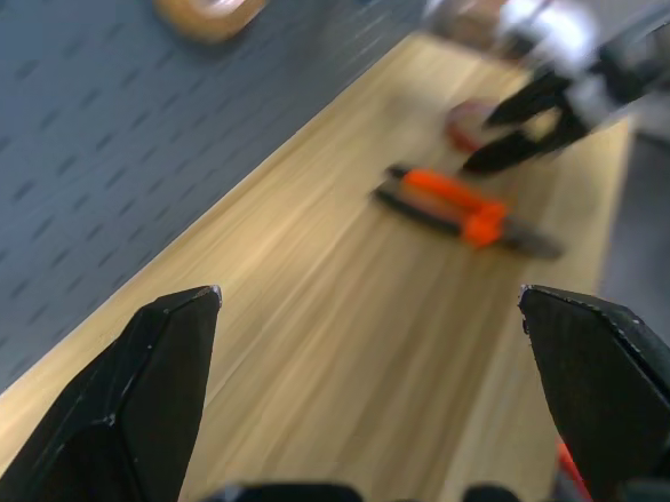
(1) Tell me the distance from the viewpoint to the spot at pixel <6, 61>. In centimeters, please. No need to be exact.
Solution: Somewhere near 17 cm.
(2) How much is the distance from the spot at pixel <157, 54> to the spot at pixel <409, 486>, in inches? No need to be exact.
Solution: It comes to 11 in.
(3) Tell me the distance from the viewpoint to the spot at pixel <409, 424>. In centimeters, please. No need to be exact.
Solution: I'd say 27 cm.
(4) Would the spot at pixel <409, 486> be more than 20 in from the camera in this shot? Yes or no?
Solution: No.
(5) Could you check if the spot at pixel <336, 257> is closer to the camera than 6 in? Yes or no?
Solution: No.
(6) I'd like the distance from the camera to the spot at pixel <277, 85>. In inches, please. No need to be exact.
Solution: About 14 in.
